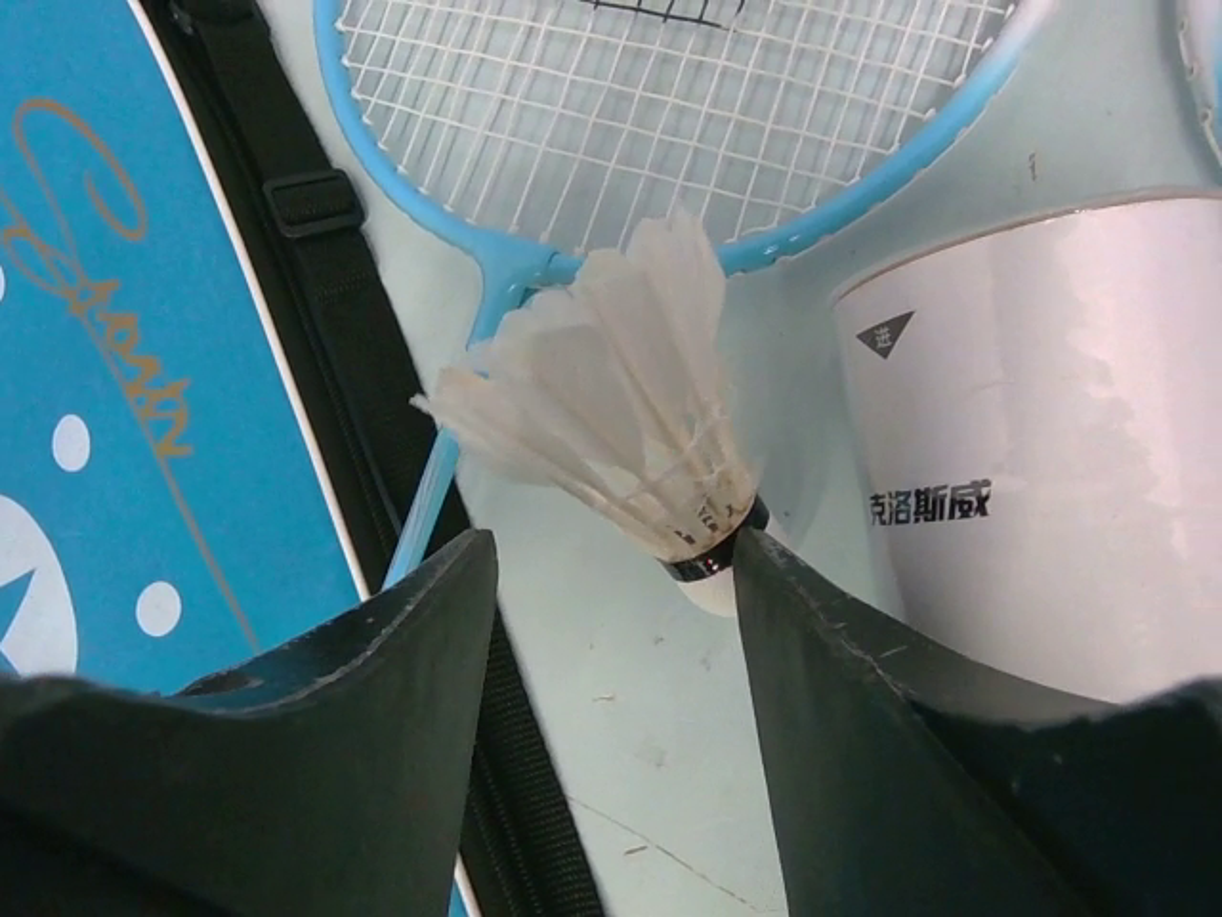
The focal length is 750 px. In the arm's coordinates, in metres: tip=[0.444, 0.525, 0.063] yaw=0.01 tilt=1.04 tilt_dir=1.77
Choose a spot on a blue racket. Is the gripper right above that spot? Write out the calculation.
Blue racket: at (527, 128)
Where the gripper would land: (662, 548)
Offset right in the picture: about -0.030 m
Offset up in the picture: about 0.108 m
Picture right, in the arm's axes = (cos(yaw), sin(yaw)) = (cos(0.01), sin(0.01)) = (1.000, 0.010)
Picture up, in the arm's axes = (-sin(yaw), cos(yaw)) = (-0.010, 1.000)
Move = offset right * picture right + offset up * picture up = -0.030 * (1.000, 0.010) + 0.108 * (-0.010, 1.000) = (-0.031, 0.108) m
Target = tip + move = (0.444, 0.525) + (-0.031, 0.108) = (0.413, 0.633) m
Distance to move = sqrt((-0.031)^2 + 0.108^2) = 0.112 m
Lined up (within 0.02 m)? 0.112 >= 0.02, so no
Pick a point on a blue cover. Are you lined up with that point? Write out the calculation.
Blue cover: at (172, 543)
Where the gripper would land: (662, 548)
Offset right in the picture: about -0.143 m
Offset up in the picture: about 0.002 m
Picture right, in the arm's axes = (cos(yaw), sin(yaw)) = (cos(0.01), sin(0.01)) = (1.000, 0.010)
Picture up, in the arm's axes = (-sin(yaw), cos(yaw)) = (-0.010, 1.000)
Move = offset right * picture right + offset up * picture up = -0.143 * (1.000, 0.010) + 0.002 * (-0.010, 1.000) = (-0.143, 0.001) m
Target = tip + move = (0.444, 0.525) + (-0.143, 0.001) = (0.301, 0.526) m
Distance to move = sqrt((-0.143)^2 + 0.001^2) = 0.143 m
Lined up (within 0.02 m)? 0.143 >= 0.02, so no
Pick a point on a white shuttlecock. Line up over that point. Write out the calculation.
White shuttlecock: at (592, 400)
Where the gripper would land: (662, 548)
Offset right in the picture: about 0.005 m, after correcting for the viewing angle (in raw pixels, the point is left of the landing spot)
Offset up in the picture: about 0.025 m
Picture right, in the arm's axes = (cos(yaw), sin(yaw)) = (cos(0.01), sin(0.01)) = (1.000, 0.010)
Picture up, in the arm's axes = (-sin(yaw), cos(yaw)) = (-0.010, 1.000)
Move = offset right * picture right + offset up * picture up = 0.005 * (1.000, 0.010) + 0.025 * (-0.010, 1.000) = (0.005, 0.025) m
Target = tip + move = (0.444, 0.525) + (0.005, 0.025) = (0.449, 0.550) m
Distance to move = sqrt(0.005^2 + 0.025^2) = 0.025 m
Lined up before the move (within 0.02 m)? 0.025 >= 0.02, so no
